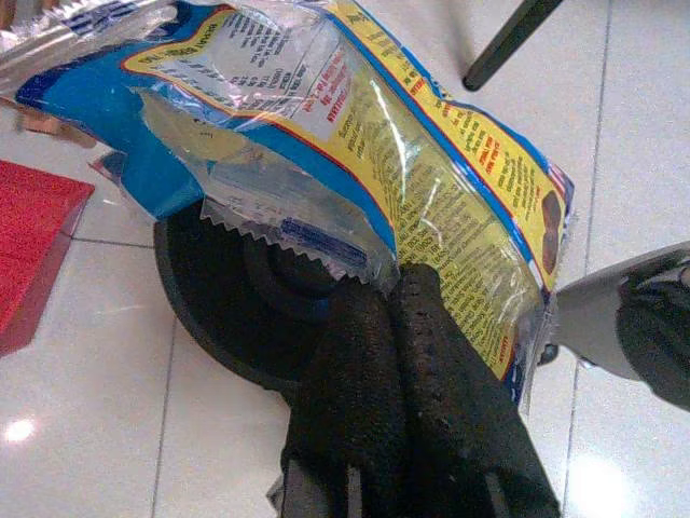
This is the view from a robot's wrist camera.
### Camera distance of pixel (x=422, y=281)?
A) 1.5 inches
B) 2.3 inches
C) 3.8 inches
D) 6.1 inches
C)

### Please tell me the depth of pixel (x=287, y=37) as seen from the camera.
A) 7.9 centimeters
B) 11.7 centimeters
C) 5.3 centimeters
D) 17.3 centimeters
B)

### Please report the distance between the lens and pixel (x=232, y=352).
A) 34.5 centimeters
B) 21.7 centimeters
A)

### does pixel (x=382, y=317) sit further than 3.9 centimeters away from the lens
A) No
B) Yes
B)

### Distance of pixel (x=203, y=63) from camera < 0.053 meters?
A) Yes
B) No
B)

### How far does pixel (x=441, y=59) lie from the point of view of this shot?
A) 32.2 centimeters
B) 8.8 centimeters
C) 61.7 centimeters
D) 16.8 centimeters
C)

